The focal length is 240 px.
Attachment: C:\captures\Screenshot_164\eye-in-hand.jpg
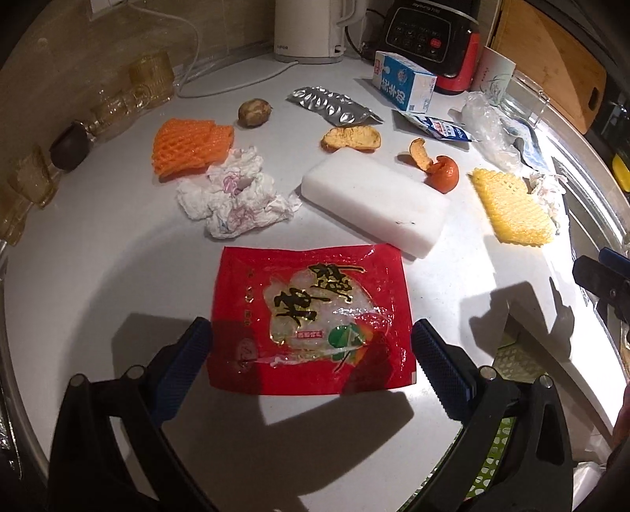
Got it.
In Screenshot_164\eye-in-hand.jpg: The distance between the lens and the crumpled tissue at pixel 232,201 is 15.5 cm.
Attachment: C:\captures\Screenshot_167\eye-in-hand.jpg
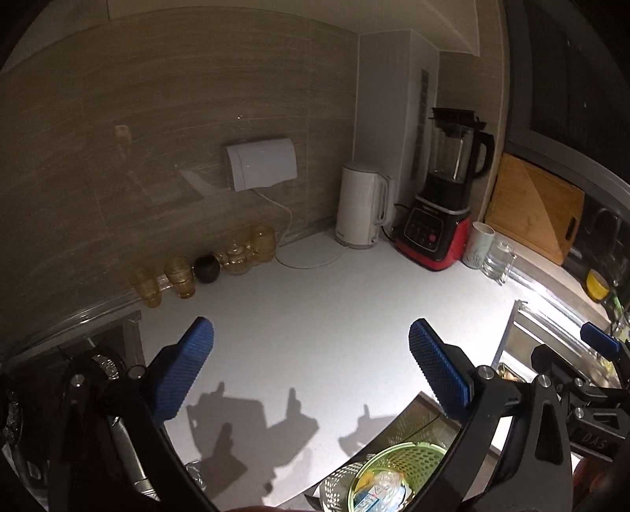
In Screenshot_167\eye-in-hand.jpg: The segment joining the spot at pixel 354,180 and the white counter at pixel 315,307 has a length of 36.9 cm.
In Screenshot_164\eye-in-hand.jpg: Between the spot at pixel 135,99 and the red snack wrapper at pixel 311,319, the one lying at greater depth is the spot at pixel 135,99.
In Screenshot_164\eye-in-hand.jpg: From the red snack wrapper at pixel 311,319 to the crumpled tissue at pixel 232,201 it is 9.3 cm.
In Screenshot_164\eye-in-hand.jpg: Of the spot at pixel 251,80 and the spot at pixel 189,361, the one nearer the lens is the spot at pixel 189,361.
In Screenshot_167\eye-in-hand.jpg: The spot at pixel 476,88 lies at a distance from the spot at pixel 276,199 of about 76.8 cm.
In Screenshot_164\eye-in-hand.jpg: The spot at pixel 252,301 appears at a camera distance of 13.1 cm.
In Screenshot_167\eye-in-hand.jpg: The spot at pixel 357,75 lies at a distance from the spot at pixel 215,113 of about 49.6 cm.
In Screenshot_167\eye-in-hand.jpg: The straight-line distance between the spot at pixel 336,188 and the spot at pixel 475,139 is 50.0 cm.
